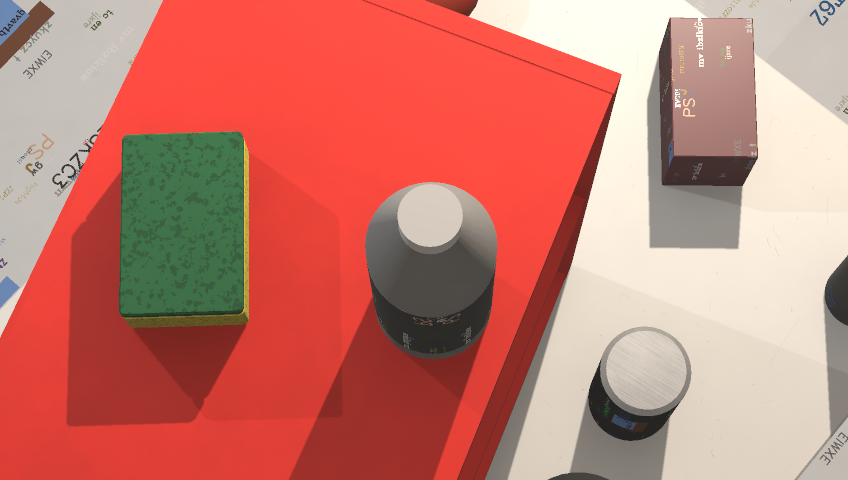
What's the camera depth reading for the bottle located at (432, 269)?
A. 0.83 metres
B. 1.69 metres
A
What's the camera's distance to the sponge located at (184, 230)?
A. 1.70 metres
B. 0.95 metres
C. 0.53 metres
B
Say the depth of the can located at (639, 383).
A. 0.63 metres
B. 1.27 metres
B
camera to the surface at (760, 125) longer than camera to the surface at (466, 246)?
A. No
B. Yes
B
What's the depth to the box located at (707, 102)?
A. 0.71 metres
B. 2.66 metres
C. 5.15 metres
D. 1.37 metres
D
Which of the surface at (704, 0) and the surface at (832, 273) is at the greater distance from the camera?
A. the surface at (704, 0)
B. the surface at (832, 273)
A
